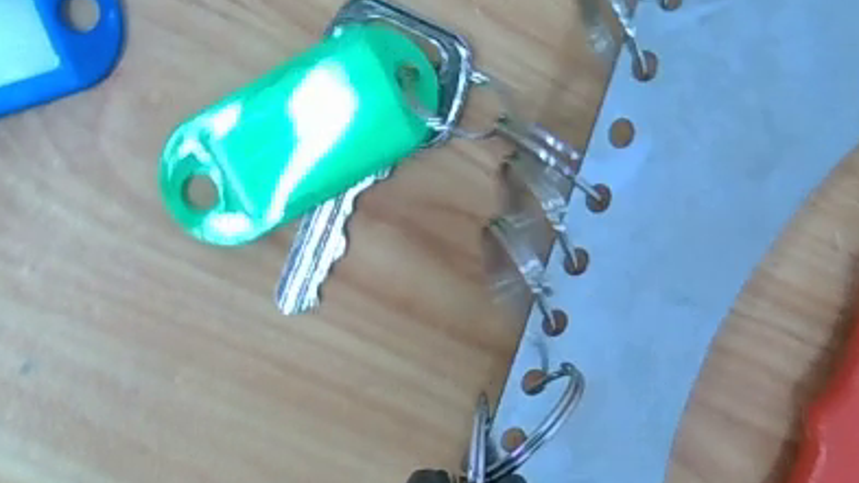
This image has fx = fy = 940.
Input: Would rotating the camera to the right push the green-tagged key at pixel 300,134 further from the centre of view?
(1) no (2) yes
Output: (2) yes
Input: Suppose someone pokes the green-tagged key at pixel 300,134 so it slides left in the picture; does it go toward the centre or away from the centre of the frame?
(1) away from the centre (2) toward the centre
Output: (1) away from the centre
